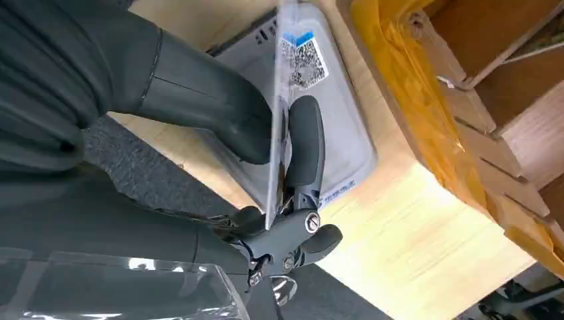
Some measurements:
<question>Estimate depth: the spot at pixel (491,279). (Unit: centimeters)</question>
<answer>That's 44.5 cm.</answer>
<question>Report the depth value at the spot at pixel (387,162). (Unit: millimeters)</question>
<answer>About 237 mm.</answer>
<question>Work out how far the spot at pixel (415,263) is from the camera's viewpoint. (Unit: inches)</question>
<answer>13.4 in, roughly.</answer>
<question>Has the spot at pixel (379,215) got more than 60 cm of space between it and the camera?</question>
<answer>no</answer>
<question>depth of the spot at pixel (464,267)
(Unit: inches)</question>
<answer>Maybe 15.4 in.</answer>
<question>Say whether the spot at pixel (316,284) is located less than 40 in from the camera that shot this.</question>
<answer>no</answer>
